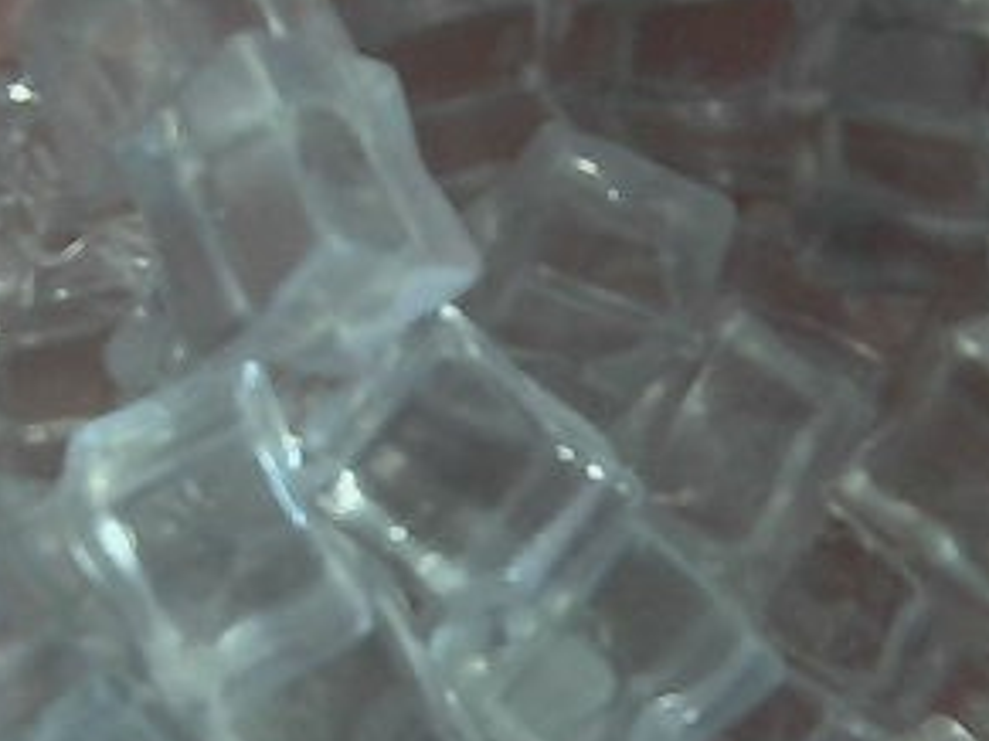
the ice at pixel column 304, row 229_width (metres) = 0.025
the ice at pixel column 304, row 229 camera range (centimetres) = 13.7
